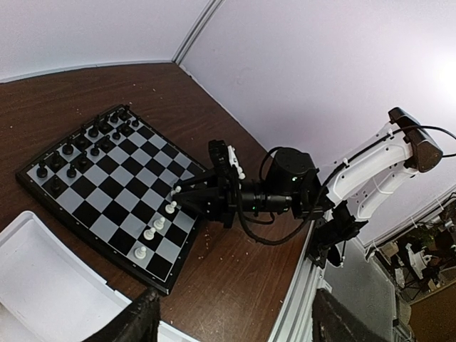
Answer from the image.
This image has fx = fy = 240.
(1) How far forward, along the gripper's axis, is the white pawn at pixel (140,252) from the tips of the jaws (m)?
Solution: About 0.165 meters along the axis.
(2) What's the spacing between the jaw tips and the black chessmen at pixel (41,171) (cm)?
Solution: Something like 33.4 centimeters.
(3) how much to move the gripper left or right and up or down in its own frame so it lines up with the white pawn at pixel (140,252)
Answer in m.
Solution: Move 0.131 meters left and 0.128 meters down.
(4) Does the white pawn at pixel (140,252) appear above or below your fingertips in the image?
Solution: In the image, the white pawn at pixel (140,252) is above the fingertips.
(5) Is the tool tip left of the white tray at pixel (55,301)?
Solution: no
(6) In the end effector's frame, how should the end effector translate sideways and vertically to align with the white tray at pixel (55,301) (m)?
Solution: You'd move 0.215 meters left and 0.132 meters down.
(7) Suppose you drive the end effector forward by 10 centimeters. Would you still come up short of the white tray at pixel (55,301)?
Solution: no
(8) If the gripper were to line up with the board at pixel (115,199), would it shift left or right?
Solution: Hmm, left.
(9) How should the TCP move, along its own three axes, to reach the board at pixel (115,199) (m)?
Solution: Go 0.185 meters left, 0.079 meters down and 0.224 meters forward.
